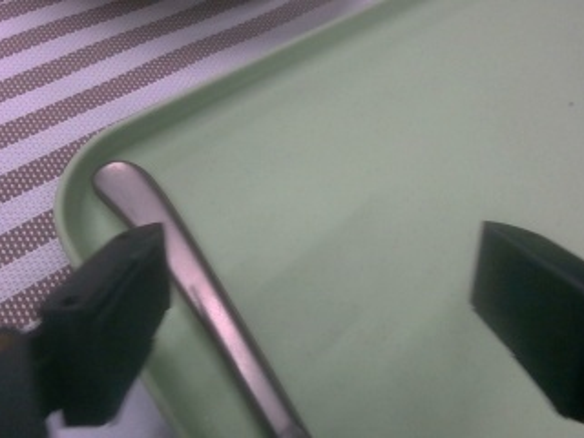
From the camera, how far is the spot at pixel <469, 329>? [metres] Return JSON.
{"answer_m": 0.137}
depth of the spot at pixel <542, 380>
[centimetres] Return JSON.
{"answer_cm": 7.5}
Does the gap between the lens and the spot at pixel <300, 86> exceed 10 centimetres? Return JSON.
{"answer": true}
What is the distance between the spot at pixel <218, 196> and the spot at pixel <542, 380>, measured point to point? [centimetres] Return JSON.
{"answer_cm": 10.9}
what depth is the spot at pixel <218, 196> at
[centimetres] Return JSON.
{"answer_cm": 14.5}
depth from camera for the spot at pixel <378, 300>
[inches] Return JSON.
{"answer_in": 5.4}
